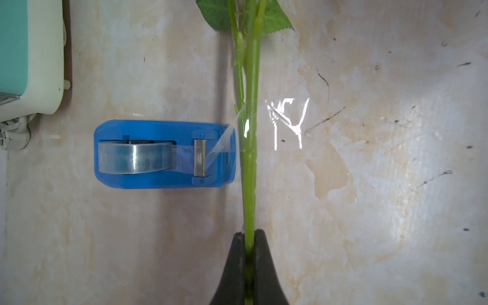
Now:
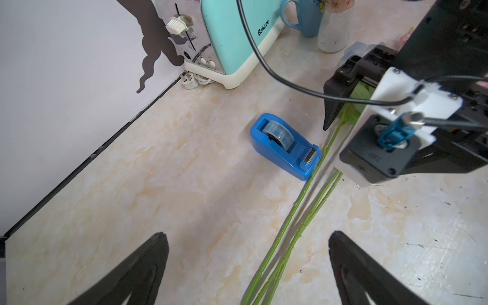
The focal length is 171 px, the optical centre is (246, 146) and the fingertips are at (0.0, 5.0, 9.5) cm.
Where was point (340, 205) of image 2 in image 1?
[299, 185]
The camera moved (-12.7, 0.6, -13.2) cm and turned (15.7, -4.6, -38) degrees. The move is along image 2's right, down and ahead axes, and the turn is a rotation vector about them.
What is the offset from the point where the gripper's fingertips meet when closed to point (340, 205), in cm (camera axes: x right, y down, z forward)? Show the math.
In image 1: (299, 185)
Lens distortion: small
Corrected for the turn = (299, 185) rotated by (-15.7, 4.6, 38) degrees = (264, 272)
Parallax in x = 264 - 340 = -76 px
Pixels from centre = 264 - 246 = 18 px
Depth = (focal length * move right - pixels from centre * move ahead) / parallax = (171 * (-12.7) - 18 * (-13.2)) / (-76) = (-2171.7 - (-237.6)) / (-76) = -1934.1 / (-76) = 25.4 cm
Right of the camera ~ 14.0 cm
Down from the camera ~ 8.2 cm
Offset = (right, down, depth) - fingertips = (14.0, 8.2, 25.4) - (0.0, 5.0, 9.5) = (14.0, 3.2, 15.9) cm
Between the fingers? no
